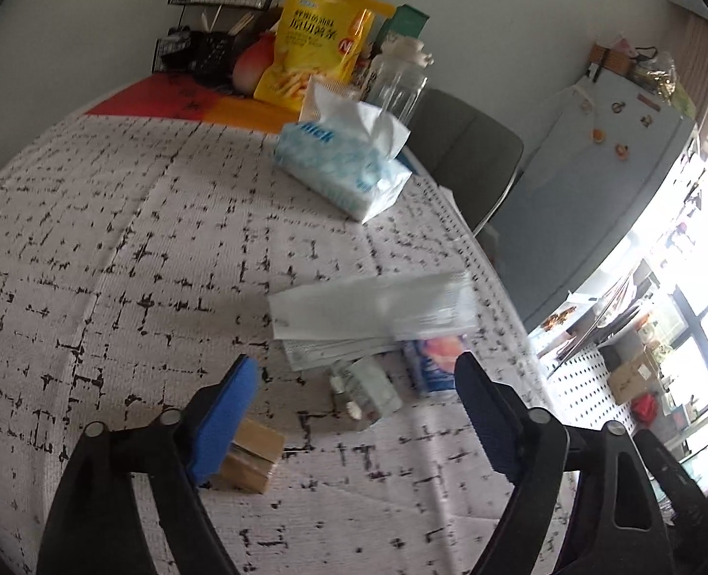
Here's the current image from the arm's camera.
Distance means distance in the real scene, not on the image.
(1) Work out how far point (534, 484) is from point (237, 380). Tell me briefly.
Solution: My estimate is 9.1 centimetres.
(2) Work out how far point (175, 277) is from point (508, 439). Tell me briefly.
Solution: My estimate is 21.0 centimetres.
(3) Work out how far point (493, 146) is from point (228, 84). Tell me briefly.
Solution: My estimate is 69.9 centimetres.
